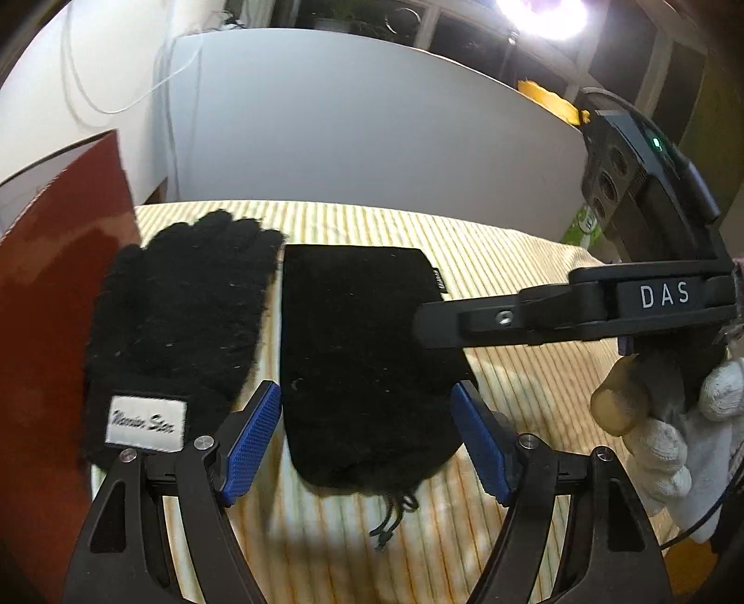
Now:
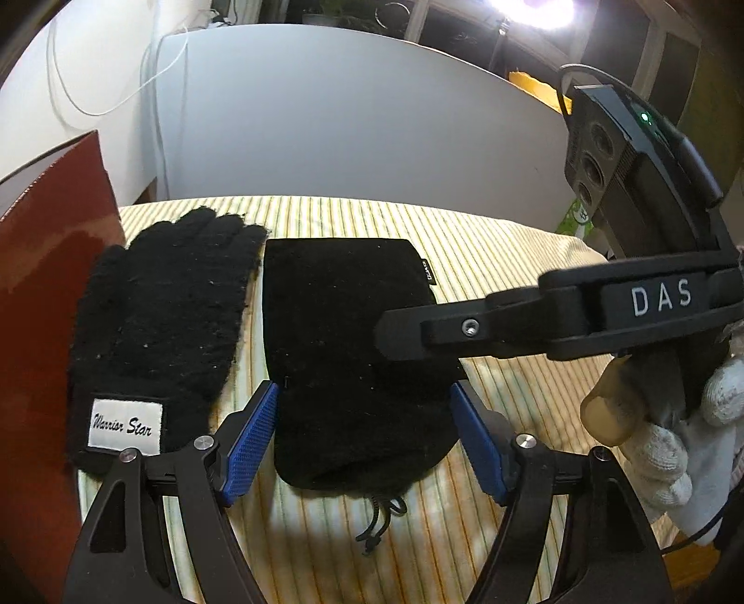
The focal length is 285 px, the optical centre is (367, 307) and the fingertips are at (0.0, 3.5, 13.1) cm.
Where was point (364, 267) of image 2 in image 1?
[377, 276]
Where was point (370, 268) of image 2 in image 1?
[384, 277]
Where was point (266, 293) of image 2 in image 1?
[284, 298]
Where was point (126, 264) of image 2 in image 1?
[142, 264]
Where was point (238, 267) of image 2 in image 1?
[256, 270]
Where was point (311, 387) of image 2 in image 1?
[326, 391]
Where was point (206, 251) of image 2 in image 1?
[224, 253]
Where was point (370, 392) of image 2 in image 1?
[384, 394]
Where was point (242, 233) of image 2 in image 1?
[259, 237]
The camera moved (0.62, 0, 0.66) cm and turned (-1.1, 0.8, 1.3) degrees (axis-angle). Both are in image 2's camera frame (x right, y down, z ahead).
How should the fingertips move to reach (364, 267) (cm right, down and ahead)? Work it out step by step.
In image 1: (377, 276)
Lens distortion: small
Without the rotation = (377, 276) rotated by (1.1, -0.8, -1.3) degrees = (372, 270)
Parallax in x = 372 - 364 = 8 px, too small to triangulate
Estimated depth ≈ 16.6 cm
Right of the camera = (x - centre x) × depth / focal length = (364 - 367) × 16.6 / 285 = -0.2 cm
Down from the camera = (y - centre y) × depth / focal length = (267 - 307) × 16.6 / 285 = -2.3 cm
From the fingertips = (right, down, depth) - fingertips = (-0.2, -2.3, 16.6) - (0.0, 3.5, 13.1) = (-0.2, -5.8, 3.5) cm
Would closing now pinch that exact spot? no
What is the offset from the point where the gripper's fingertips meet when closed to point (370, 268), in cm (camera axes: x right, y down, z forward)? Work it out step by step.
In image 1: (384, 277)
Lens distortion: small
Without the rotation = (384, 277) rotated by (1.1, -0.8, -1.3) degrees = (379, 271)
Parallax in x = 379 - 370 = 9 px, too small to triangulate
Estimated depth ≈ 16.7 cm
Right of the camera = (x - centre x) × depth / focal length = (370 - 367) × 16.7 / 285 = 0.2 cm
Down from the camera = (y - centre y) × depth / focal length = (268 - 307) × 16.7 / 285 = -2.3 cm
From the fingertips = (right, down, depth) - fingertips = (0.2, -2.3, 16.7) - (0.0, 3.5, 13.1) = (0.2, -5.8, 3.6) cm
Would closing now pinch that exact spot? no
